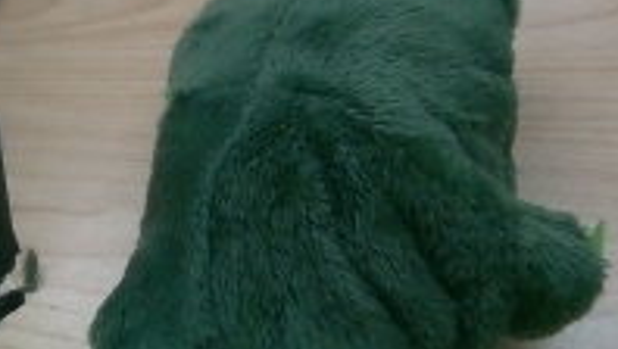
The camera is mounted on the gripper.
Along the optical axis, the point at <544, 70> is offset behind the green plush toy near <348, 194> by 0.09 meters.
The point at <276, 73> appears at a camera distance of 0.16 meters.
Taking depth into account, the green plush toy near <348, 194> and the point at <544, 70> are 0.13 meters apart.
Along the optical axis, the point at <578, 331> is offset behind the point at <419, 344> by 0.05 meters.
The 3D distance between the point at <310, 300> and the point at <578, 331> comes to 0.10 meters.
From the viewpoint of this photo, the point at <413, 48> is 0.17 meters away.
